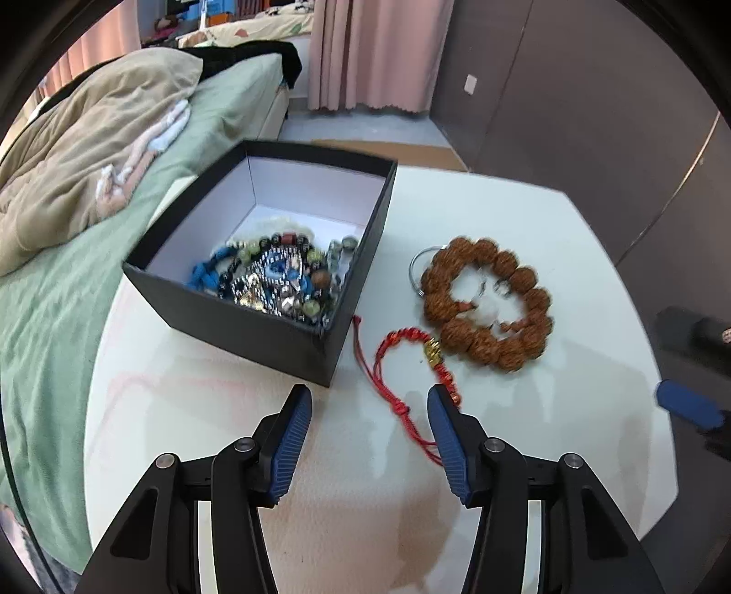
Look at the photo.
Query: hey which is further back, pixel (412,336) or the white table seen at (525,214)
Result: white table seen at (525,214)
Query: For pixel (408,267) and pixel (305,281), which is farther from the camera?
Result: pixel (408,267)
Query: Depth to pixel (463,382), please. In centimeters, please. Number only.
Result: 14.1
Query: In three-dimensional space, how far apart are pixel (327,341) and the white table seen at (525,214), in centimeters? Number only.
Result: 23.3
Query: Estimate the distance between the camera and pixel (525,453). In centimeters, please. Number only.
Result: 12.2
Query: How far into the scene is pixel (327,341), counting from the camera, in centimeters? Number only.
Result: 9.3
